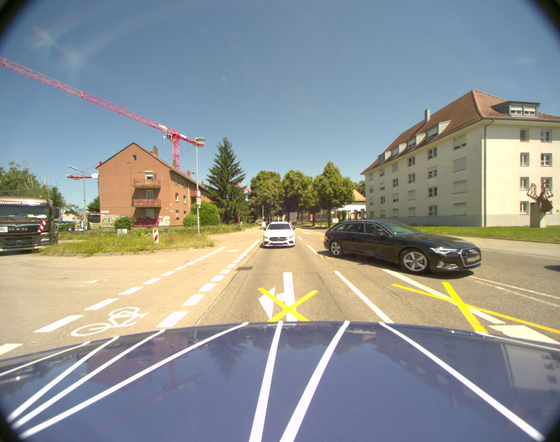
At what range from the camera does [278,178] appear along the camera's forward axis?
6151 centimetres

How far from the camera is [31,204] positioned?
1145cm

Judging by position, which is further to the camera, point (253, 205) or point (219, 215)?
point (253, 205)

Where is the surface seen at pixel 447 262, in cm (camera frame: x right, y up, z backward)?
(375, -88, -443)

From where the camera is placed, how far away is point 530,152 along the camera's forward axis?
2178 centimetres

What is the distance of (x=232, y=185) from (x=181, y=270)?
112 ft

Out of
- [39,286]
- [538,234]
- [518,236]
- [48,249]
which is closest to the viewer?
[39,286]

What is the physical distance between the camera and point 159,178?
28.7 m

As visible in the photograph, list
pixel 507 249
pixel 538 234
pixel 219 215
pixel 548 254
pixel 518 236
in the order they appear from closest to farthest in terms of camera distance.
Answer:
pixel 548 254
pixel 507 249
pixel 518 236
pixel 538 234
pixel 219 215

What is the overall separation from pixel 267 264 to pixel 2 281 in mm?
8700

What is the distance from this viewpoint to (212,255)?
33.1 feet

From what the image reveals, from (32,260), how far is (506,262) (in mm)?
21045

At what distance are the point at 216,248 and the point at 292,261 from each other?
20.3ft

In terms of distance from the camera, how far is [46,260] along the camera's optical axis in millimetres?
9981

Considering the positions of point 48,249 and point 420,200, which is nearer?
point 48,249

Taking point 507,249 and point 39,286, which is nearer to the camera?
point 39,286

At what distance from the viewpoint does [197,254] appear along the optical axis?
34.4 ft

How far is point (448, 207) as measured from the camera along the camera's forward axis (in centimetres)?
2532

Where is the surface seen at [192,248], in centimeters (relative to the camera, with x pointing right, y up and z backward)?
(-510, -147, -1136)

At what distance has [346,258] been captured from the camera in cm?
714

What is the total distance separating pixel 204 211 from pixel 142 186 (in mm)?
9009

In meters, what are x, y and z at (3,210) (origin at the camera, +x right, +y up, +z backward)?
(-16.87, 0.79, -11.94)

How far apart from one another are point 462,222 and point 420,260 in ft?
86.4
